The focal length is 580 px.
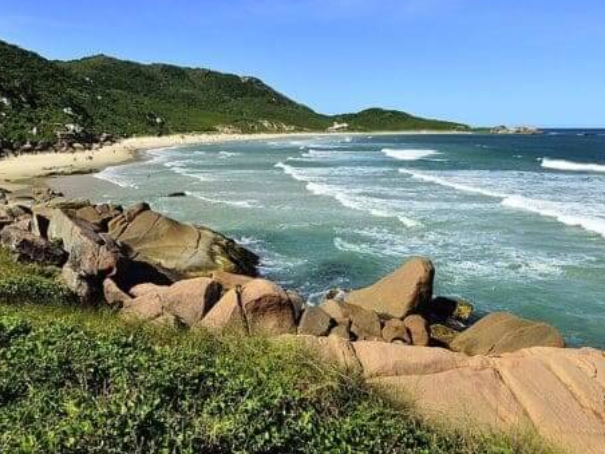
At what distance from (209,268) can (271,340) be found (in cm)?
971

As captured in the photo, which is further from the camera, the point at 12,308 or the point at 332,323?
the point at 332,323

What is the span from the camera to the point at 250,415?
6.19 meters

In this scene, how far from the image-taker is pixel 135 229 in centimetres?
2140

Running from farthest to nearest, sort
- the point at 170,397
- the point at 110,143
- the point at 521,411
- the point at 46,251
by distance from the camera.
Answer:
the point at 110,143 > the point at 46,251 > the point at 521,411 > the point at 170,397

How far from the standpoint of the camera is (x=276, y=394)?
681 centimetres

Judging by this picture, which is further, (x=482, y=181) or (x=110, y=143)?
(x=110, y=143)

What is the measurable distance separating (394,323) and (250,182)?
32.3m

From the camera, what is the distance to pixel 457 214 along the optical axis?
1213 inches

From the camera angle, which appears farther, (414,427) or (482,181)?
(482,181)

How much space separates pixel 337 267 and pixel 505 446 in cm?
1395

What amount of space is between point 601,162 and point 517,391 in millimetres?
71935

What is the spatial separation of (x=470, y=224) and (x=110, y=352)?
23.4 meters

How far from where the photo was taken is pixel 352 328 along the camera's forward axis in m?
13.7

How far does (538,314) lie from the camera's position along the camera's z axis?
16492 millimetres

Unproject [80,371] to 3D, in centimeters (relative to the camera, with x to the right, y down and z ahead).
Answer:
(-255, 166, 679)

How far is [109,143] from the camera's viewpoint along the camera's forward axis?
7344 cm

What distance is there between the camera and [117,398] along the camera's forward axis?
6073mm

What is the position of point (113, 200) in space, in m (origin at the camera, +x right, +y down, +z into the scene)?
(-11.22, -1.60, 34.61)

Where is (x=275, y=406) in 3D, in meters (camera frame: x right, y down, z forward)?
(-0.30, 1.99, 6.55)

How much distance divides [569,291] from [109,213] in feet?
56.4

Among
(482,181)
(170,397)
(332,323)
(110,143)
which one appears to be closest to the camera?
(170,397)

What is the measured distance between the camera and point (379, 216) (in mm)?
30460
